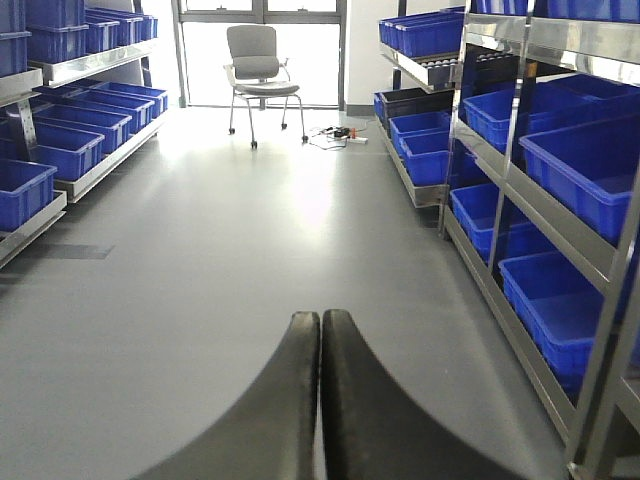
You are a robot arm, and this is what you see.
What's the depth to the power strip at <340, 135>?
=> It's about 4.24 metres away.
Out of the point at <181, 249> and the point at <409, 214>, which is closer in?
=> The point at <181, 249> is the nearer one.
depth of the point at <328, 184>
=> Somewhere near 3.17 metres.
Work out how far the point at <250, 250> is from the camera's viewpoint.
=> 2.32 metres or so.
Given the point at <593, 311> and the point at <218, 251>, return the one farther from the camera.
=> I think the point at <218, 251>.
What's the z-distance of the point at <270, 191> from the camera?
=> 3.04 metres, roughly.
